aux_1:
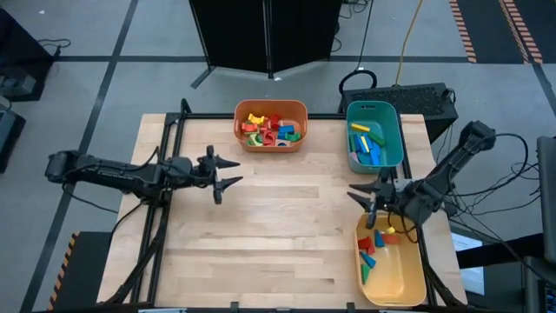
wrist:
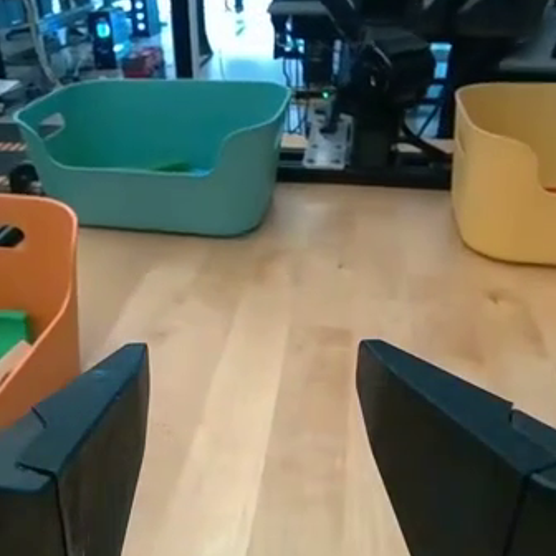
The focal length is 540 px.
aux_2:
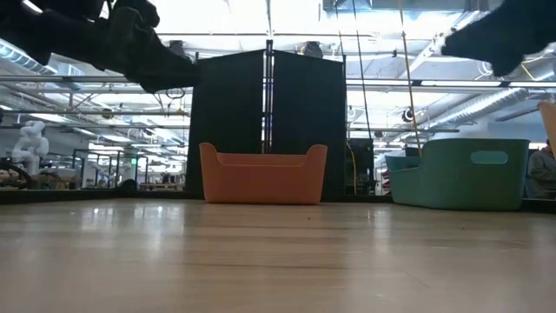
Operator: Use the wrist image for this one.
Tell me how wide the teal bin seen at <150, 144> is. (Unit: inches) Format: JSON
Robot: {"value_in": 10.1}
